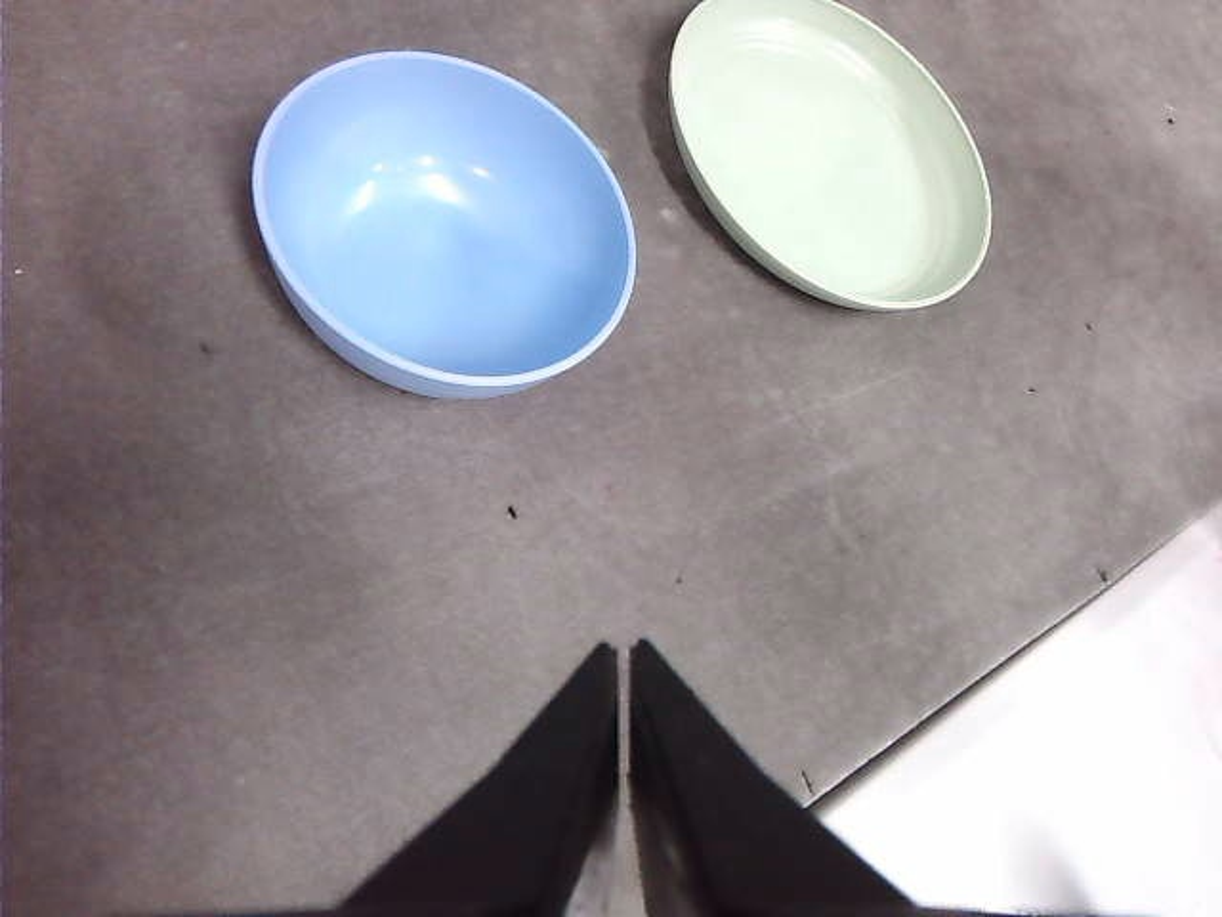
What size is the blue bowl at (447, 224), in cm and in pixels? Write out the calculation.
True span: about 13.5 cm
Opposite edges: (361, 57), (526, 387)
Apparent span = sqrt((526 - 361)^2 + (387 - 57)^2) = 369 px
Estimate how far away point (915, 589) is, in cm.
40.4
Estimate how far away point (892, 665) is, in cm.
38.4
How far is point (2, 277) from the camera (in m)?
0.291
